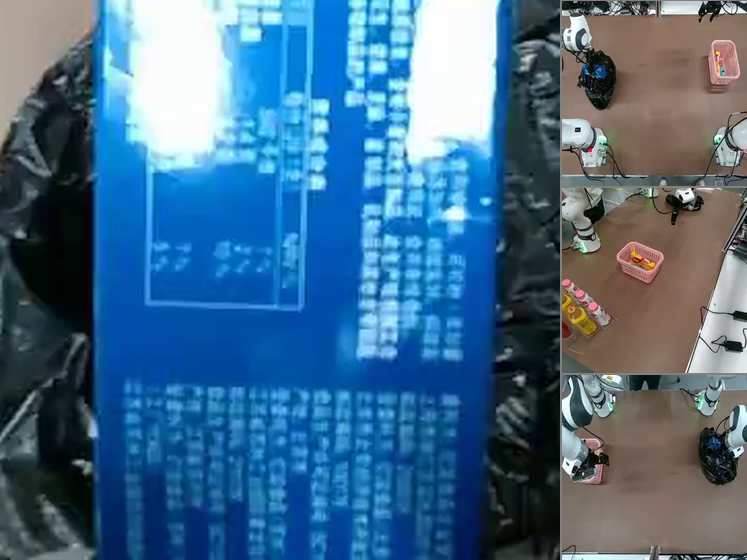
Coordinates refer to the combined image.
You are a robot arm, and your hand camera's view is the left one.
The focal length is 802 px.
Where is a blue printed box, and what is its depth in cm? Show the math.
Position in the image: (295, 299)
Opposite edges: (93, 320), (493, 320)
Size in the image = 493 - 93 = 400 px
Actual size ≈ 4.7 cm
Depth = focal length · actual size / size in the image = 802 · 4.7 / 400 = 9.4 cm
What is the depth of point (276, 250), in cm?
9.4
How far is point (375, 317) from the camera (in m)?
0.09
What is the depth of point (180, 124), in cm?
9.2
